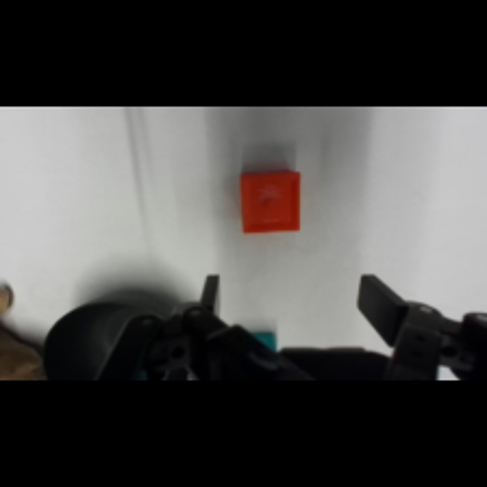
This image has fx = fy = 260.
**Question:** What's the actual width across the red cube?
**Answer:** 5.3 cm

